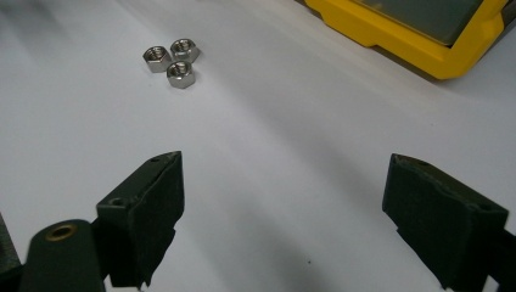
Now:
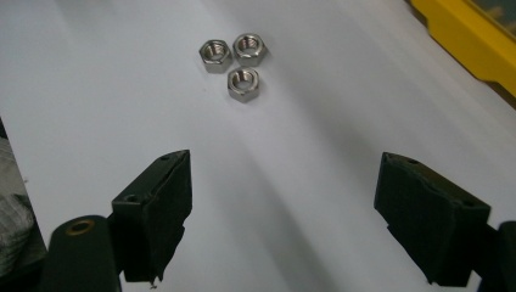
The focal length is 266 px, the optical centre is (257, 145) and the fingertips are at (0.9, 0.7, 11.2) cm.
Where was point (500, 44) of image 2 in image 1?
[369, 16]
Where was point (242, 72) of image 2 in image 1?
[179, 65]
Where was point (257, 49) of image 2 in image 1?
[190, 48]
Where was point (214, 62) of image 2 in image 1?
[156, 61]
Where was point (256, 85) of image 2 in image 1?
[190, 72]
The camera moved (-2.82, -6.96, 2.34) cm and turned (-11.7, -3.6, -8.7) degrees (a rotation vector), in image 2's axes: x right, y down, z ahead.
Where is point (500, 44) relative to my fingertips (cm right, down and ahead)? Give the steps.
Same point in image 1: (369, 16)
Lens distortion: small
With the camera's turn undone = (369, 16) rotated by (11.7, 3.6, 8.7) degrees = (432, -41)
Parallax in y = -41 - 44 = -85 px
Pixels from centre = -41 - 145 = -186 px
Depth = (focal length · move down - pixels from centre · move ahead) / parallax = (266 · (-6.96) - (-186) · 2.34) / (-85) = (-1851.36 - (-435.24)) / (-85) = -1416.12 / (-85) = 16.7 cm
Right of the camera ≈ 15.4 cm
Down from the camera ≈ -6.4 cm
Offset = (right, down, depth) - fingertips = (15.4, -6.4, 16.7) - (0.9, 0.7, 11.2) = (14.5, -7.1, 5.5) cm
If I closed now, would that point be between the fingertips? no
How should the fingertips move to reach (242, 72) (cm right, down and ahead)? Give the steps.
Same point in image 1: (179, 65)
Lens distortion: small
With the camera's turn undone = (179, 65) rotated by (11.7, 3.6, 8.7) degrees = (209, -8)
Parallax in y = -8 - 72 = -80 px
Pixels from centre = -8 - 145 = -153 px
Depth = (focal length · move down - pixels from centre · move ahead) / parallax = (266 · (-6.96) - (-153) · 2.34) / (-80) = (-1851.36 - (-358.02)) / (-80) = -1493.34 / (-80) = 18.7 cm
Right of the camera = (x - centre x) · depth / focal length = (242 - 257) · 18.7 / 266 = -1.1 cm
Down from the camera = (y - centre y) · depth / focal length = (72 - 145) · 18.7 / 266 = -5.1 cm
Offset = (right, down, depth) - fingertips = (-1.1, -5.1, 18.7) - (0.9, 0.7, 11.2) = (-2.0, -5.8, 7.5) cm
If I closed now, would that point be between the fingertips? no
